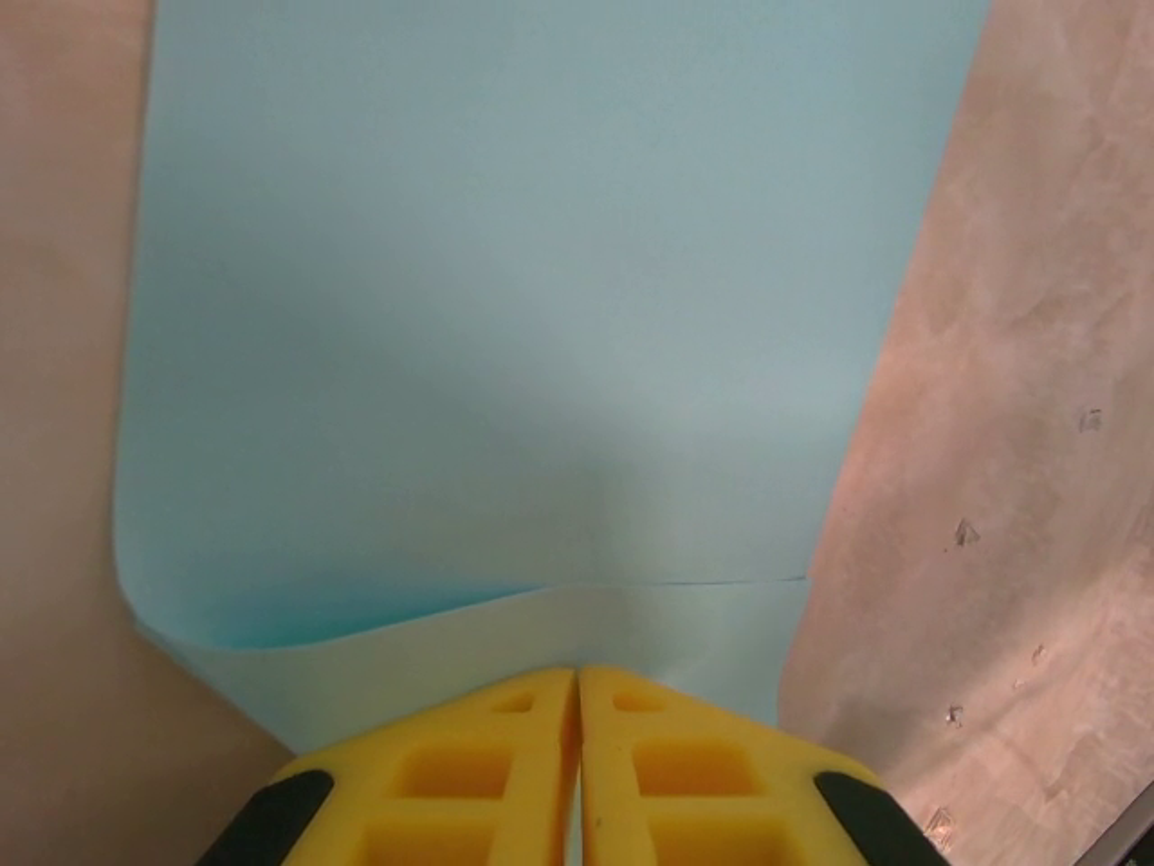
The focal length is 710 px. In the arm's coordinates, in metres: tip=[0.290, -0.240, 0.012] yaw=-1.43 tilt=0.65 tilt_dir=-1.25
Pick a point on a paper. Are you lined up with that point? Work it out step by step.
Paper: at (541, 323)
Spot straight below the gripper: (570, 696)
Error right in the picture ~ -0.004 m
Error up in the picture ~ 0.050 m
Picture right, in the arm's axes = (cos(yaw), sin(yaw)) = (cos(-1.43), sin(-1.43)) = (0.140, -0.990)
Picture up, in the arm's axes = (-sin(yaw), cos(yaw)) = (0.990, 0.140)
Move = error right * picture right + error up * picture up = -0.004 * (0.140, -0.990) + 0.050 * (0.990, 0.140) = (0.049, 0.011) m
Target = tip + move = (0.290, -0.240) + (0.049, 0.011) = (0.339, -0.229) m
Distance to move = sqrt(0.049**2 + 0.011**2) = 0.050 m
Lined up (within 0.02 m)? 0.050 >= 0.02, so no
